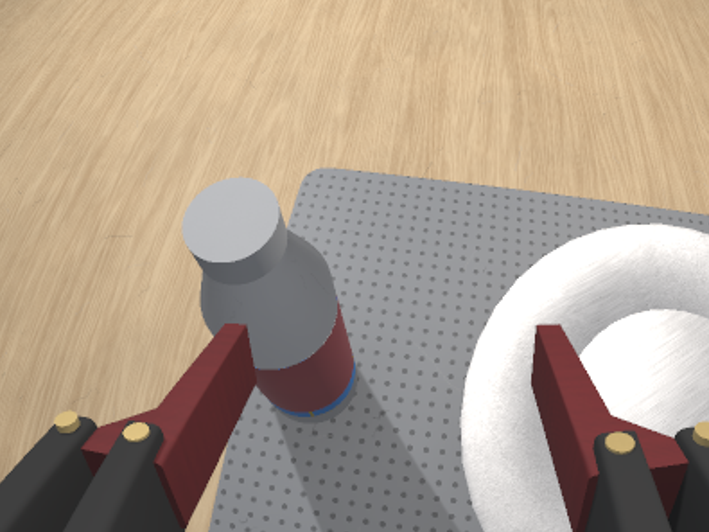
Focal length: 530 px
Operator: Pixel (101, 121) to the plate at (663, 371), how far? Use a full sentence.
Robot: The distance of pixel (101, 121) from the plate at (663, 371) is about 44.8 cm.
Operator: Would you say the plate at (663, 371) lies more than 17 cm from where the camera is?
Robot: Yes
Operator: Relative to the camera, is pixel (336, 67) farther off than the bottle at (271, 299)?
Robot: Yes
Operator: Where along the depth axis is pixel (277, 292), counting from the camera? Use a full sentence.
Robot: Looking through the camera, pixel (277, 292) is about 16.6 cm away.
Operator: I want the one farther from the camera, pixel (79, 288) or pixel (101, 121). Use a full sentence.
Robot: Of pixel (79, 288) and pixel (101, 121), the one sitting further away is pixel (101, 121).
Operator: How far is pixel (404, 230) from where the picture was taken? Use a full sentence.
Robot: From the viewpoint of this photo, pixel (404, 230) is 32.3 cm away.
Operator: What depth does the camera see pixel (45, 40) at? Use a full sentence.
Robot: Along the camera's viewing axis, pixel (45, 40) is 48.2 cm out.
